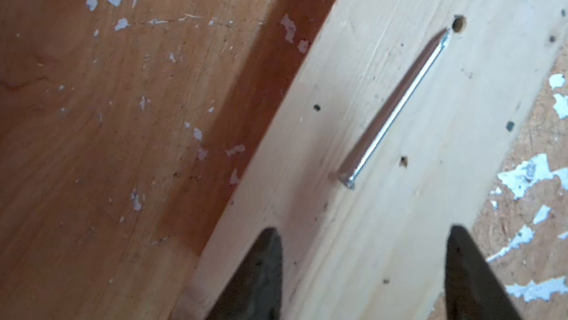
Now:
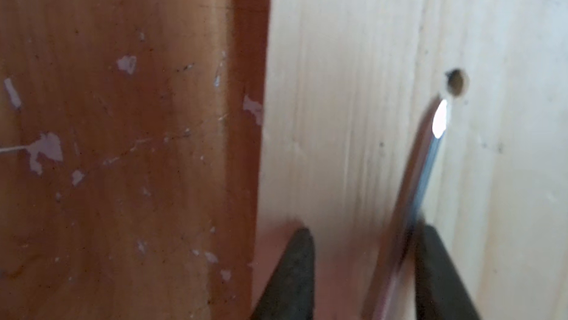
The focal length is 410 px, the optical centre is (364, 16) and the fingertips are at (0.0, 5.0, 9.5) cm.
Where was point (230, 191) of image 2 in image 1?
[240, 82]
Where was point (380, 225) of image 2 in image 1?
[380, 99]
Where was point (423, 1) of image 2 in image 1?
out of view
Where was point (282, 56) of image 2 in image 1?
out of view
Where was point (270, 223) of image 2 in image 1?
[308, 73]
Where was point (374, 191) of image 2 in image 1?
[385, 75]
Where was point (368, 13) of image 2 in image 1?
out of view
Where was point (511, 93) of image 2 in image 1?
[487, 42]
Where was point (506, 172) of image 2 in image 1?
[469, 94]
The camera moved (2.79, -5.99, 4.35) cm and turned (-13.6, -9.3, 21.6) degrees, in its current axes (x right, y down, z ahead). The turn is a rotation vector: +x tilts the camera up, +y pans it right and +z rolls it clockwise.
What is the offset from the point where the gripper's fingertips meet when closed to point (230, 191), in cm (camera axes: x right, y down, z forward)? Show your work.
Same point in image 1: (240, 82)
Lens distortion: small
With the camera's turn undone = (240, 82) rotated by (13.6, 9.3, -21.6) degrees = (324, 12)
Parallax in y = 12 - 191 = -179 px
Pixels from centre = 12 - 16 = -4 px
Depth = (focal length * move down - pixels from centre * move ahead) / parallax = (410 * (-5.99) - (-4) * 4.35) / (-179) = (-2455.9 - (-17.4)) / (-179) = -2438.5 / (-179) = 13.6 cm
Right of the camera ≈ -4.5 cm
Down from the camera ≈ 5.4 cm
Offset = (right, down, depth) - fingertips = (-4.5, 5.4, 13.6) - (0.0, 5.0, 9.5) = (-4.5, 0.4, 4.1) cm
Would the fingertips close on that exact spot? no
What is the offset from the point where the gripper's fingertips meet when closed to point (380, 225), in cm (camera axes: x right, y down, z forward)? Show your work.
Same point in image 1: (380, 99)
Lens distortion: small
With the camera's turn undone = (380, 99) rotated by (13.6, 9.3, -21.6) degrees = (457, -21)
Parallax in y = -21 - 225 = -246 px
Pixels from centre = -21 - 16 = -37 px
Depth = (focal length * move down - pixels from centre * move ahead) / parallax = (410 * (-5.99) - (-37) * 4.35) / (-246) = (-2455.9 - (-160.95)) / (-246) = -2294.95 / (-246) = 9.3 cm
Right of the camera ≈ 0.4 cm
Down from the camera ≈ 4.5 cm
Offset = (right, down, depth) - fingertips = (0.4, 4.5, 9.3) - (0.0, 5.0, 9.5) = (0.4, -0.5, -0.2) cm
Would the fingertips close on that exact spot? yes
